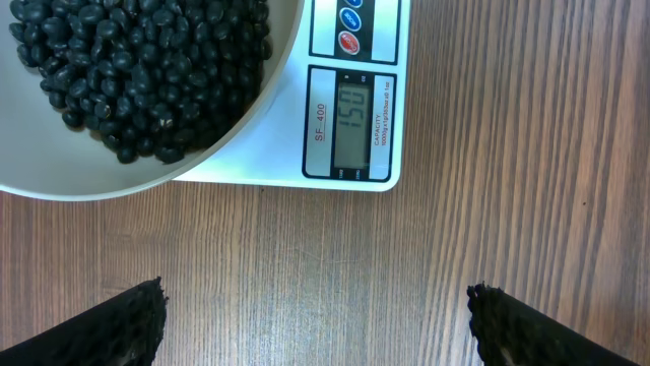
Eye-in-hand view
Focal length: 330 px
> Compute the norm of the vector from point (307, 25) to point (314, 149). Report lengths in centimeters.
About 7.4cm
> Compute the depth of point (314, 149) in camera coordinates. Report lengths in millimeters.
About 199mm
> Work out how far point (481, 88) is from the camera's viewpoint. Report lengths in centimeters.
About 22.1cm
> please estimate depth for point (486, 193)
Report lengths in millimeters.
About 224mm
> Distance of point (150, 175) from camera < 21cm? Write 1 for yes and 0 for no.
1
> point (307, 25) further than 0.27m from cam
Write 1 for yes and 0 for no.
0
